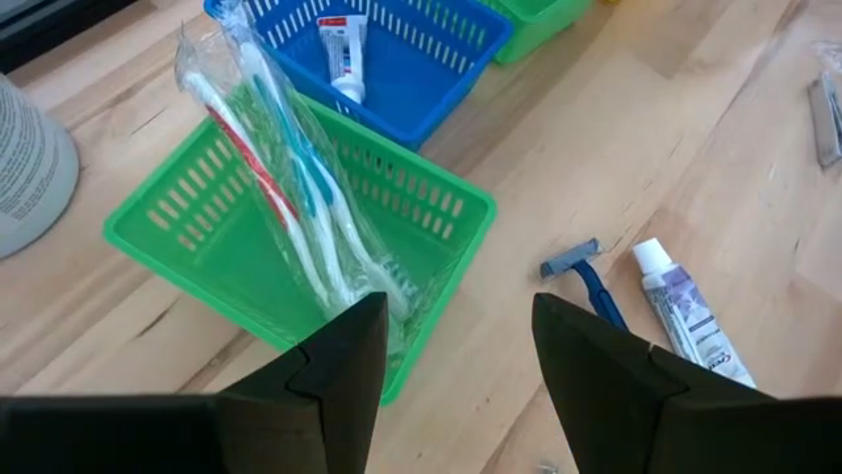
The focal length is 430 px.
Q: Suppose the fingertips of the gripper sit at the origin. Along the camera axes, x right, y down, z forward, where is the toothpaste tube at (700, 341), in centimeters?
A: (14.9, 3.9, 13.4)
